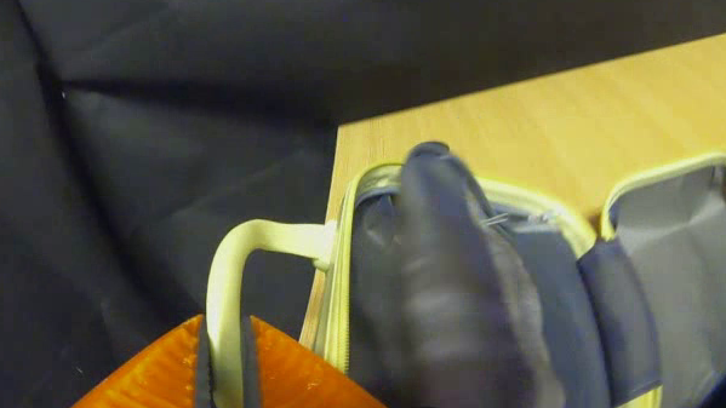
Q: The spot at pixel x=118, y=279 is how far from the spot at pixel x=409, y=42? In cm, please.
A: About 68.1 cm
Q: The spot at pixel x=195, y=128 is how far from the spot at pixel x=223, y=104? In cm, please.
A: About 7.4 cm
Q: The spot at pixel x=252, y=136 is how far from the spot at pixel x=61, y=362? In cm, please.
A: About 56.9 cm
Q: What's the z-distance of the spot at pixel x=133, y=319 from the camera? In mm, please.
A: About 618 mm
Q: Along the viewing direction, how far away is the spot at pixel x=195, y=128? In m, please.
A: About 0.616 m
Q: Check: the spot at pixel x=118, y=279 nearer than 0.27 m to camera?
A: Nope
